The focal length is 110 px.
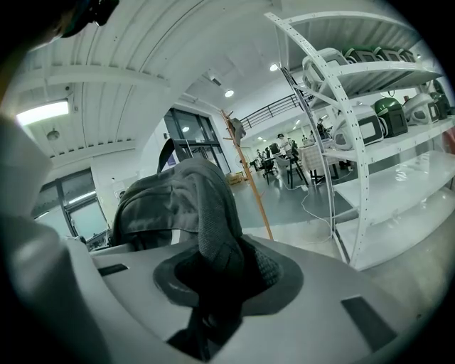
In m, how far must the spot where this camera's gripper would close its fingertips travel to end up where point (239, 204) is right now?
2.66

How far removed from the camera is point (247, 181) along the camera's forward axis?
5091 millimetres

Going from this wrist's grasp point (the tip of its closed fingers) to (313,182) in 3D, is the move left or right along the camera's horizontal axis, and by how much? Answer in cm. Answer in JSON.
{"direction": "right", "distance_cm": 180.4}

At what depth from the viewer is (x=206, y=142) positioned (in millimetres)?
5226

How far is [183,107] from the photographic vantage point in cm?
415.6

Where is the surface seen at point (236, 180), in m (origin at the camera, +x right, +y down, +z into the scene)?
(0.379, -0.058, 5.542)

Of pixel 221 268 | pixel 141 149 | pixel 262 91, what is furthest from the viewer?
pixel 262 91

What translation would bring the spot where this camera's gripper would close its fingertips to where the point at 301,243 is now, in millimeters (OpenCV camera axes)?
(834, 654, 893)

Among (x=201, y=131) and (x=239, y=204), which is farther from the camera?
(x=201, y=131)

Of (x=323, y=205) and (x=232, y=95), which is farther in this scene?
(x=232, y=95)

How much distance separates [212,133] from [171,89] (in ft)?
16.17

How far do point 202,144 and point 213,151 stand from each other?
791 mm

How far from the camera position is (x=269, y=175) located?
443.0cm

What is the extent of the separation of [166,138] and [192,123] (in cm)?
236.2

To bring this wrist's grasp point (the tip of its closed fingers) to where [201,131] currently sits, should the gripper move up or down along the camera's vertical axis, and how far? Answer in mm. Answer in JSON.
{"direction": "up", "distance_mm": 2732}

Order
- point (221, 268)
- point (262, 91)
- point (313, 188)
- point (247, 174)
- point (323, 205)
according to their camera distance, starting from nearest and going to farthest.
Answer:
point (221, 268)
point (247, 174)
point (323, 205)
point (313, 188)
point (262, 91)

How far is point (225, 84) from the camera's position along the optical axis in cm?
417.6

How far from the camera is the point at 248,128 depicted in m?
6.10

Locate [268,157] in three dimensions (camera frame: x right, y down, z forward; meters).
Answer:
(1.564, -0.981, 4.078)

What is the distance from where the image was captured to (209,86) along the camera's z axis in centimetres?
401.9

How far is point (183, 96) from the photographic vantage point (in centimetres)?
377.4

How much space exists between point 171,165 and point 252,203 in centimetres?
258.9

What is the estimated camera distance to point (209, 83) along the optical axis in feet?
12.65

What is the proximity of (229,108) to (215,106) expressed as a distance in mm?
1033

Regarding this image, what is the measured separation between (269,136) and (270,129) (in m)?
0.39

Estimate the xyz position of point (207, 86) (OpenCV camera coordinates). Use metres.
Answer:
(-0.997, -4.486, 4.044)

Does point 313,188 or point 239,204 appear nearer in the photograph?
point 313,188
